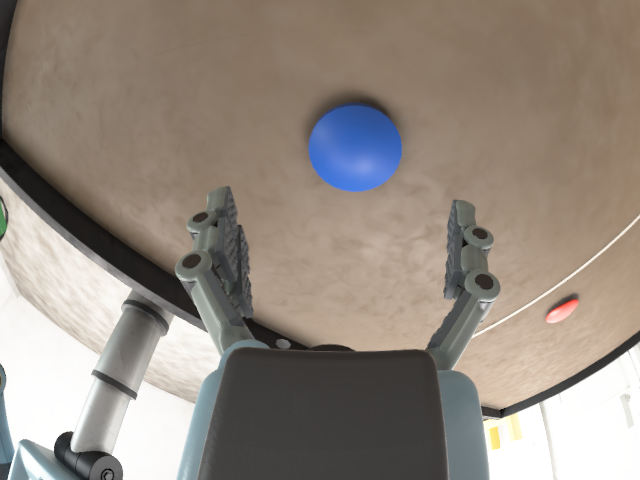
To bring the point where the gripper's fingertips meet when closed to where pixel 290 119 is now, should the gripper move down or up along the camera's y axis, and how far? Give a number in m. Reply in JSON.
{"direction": "up", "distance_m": 0.104}

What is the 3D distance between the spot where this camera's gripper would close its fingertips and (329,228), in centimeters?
18.1

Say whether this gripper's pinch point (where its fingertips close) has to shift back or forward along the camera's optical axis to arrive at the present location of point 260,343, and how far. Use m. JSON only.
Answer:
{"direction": "back", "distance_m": 0.081}

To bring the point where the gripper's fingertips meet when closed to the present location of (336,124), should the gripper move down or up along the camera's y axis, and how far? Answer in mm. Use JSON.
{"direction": "up", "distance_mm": 87}

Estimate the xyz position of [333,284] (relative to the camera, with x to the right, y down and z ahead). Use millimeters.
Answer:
(20, 65, 391)

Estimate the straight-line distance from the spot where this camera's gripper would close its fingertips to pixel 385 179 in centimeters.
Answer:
13.2

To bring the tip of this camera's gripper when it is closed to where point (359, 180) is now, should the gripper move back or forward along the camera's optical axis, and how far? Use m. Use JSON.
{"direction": "forward", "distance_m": 0.101}

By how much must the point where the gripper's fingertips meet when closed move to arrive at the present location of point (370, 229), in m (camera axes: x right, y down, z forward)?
(0.048, 0.001, 0.177)

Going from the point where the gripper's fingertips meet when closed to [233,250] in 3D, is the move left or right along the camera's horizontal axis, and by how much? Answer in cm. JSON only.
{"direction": "left", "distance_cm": 5.0}

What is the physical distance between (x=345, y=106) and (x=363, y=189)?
8.6cm

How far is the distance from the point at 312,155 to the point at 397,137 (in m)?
0.082

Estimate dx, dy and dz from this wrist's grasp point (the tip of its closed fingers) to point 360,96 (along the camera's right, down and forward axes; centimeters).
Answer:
(2.5, -11.9, 7.8)

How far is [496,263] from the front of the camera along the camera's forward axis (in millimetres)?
341

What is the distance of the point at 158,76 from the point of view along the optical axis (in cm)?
21.1

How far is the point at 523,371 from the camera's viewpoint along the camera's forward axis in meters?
0.634

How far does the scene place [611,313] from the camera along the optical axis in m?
0.433

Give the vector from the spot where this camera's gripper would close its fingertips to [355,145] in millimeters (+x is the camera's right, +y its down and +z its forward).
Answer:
(18, -68, 76)

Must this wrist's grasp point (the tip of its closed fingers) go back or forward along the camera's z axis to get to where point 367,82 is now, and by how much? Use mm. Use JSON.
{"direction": "forward", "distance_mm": 69}

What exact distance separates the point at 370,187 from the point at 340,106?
8.6 centimetres

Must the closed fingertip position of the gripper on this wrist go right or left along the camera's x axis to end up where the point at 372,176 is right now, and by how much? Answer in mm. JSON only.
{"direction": "right", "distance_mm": 36}
